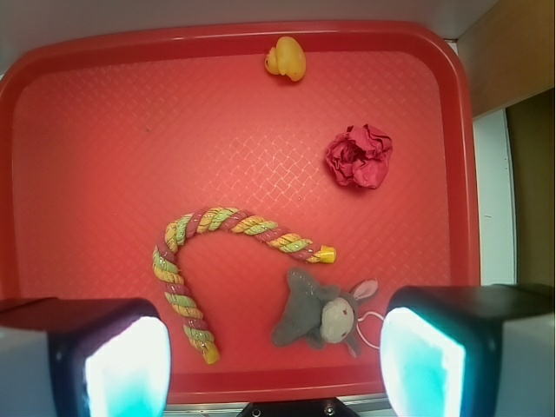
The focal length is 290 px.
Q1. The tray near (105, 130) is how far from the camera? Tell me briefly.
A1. 21.6 cm, roughly.

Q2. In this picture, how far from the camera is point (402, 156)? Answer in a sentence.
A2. It's roughly 21.9 cm from the lens.

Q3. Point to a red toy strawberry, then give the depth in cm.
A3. I can't answer that: there isn't a red toy strawberry in the photo.

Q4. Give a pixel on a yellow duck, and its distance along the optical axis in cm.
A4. (287, 58), 20.3 cm

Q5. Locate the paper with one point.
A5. (359, 157)

